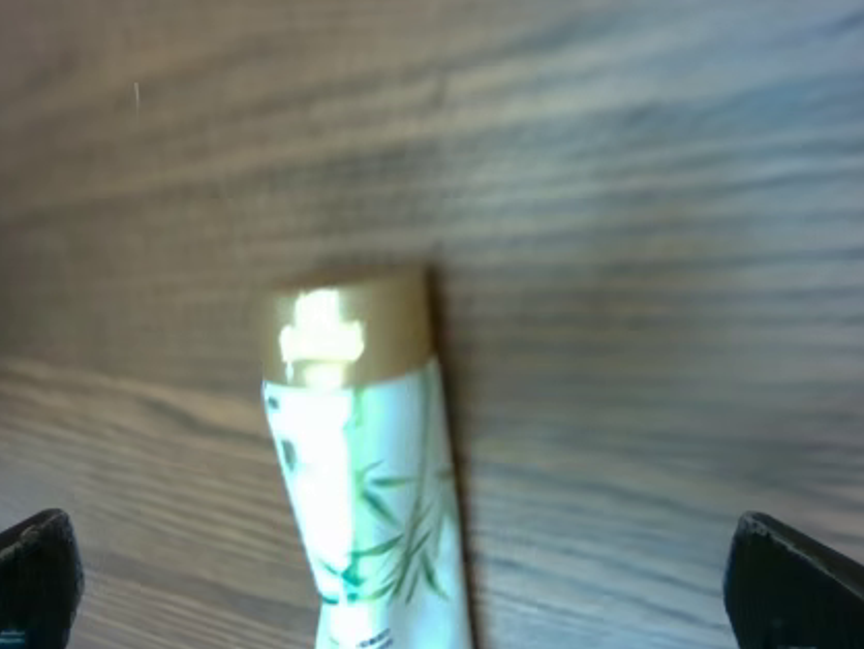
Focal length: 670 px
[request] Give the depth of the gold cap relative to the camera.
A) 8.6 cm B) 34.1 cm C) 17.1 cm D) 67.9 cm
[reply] C
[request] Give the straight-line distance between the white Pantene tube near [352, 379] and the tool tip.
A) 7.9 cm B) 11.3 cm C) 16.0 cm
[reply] A
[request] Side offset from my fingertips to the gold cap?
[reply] Left by 1.4 cm.
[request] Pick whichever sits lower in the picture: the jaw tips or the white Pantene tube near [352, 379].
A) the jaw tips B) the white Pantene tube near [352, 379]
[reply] A
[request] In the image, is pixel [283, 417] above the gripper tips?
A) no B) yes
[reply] B
